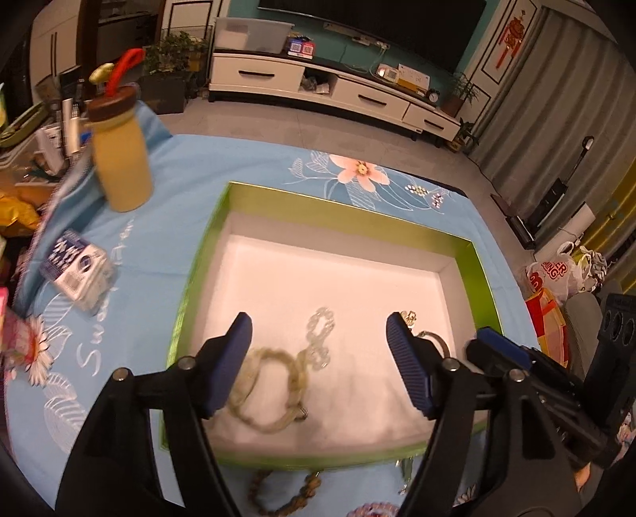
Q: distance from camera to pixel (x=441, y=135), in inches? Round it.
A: about 71 inches
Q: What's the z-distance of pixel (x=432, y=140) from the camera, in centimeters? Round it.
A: about 197 centimeters
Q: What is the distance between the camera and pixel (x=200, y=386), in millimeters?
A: about 64 millimeters
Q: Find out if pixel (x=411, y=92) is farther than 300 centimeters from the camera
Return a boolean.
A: false
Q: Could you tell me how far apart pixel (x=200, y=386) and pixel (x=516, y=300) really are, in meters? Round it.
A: about 0.49 meters
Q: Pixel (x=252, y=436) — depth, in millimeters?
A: about 145 millimeters
